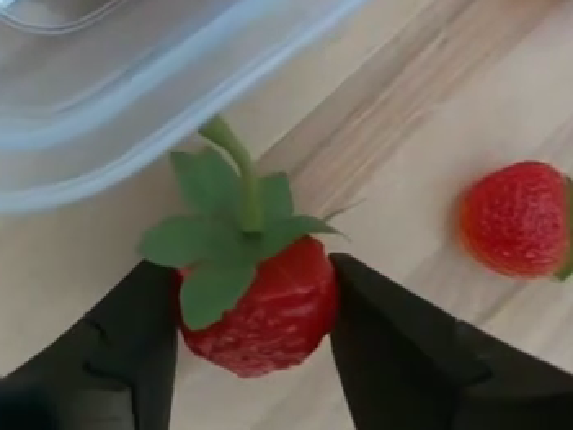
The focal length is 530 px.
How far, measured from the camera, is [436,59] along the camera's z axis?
12.4cm

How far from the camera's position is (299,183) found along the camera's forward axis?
116 mm

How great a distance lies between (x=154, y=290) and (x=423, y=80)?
7.8cm

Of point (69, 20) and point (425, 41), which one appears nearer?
point (69, 20)

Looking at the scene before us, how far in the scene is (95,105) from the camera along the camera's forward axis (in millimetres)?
95

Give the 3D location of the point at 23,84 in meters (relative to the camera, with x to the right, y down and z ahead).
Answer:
(-0.048, -0.024, 0.091)

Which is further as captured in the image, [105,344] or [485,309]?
[485,309]

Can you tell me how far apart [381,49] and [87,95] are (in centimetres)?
6.4

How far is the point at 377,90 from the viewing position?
120 mm

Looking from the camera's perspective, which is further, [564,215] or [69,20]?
[564,215]

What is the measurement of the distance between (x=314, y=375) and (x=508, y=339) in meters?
0.055

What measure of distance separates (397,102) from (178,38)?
5.1 centimetres

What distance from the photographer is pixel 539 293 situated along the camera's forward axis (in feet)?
0.486

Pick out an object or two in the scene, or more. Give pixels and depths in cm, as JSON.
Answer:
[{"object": "red strawberry", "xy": [257, 306], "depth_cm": 9.0}]

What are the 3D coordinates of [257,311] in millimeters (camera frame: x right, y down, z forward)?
(-5, 16, 90)

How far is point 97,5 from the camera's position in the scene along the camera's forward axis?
0.093m

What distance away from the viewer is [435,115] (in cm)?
12.6

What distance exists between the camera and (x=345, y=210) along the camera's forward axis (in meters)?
0.122
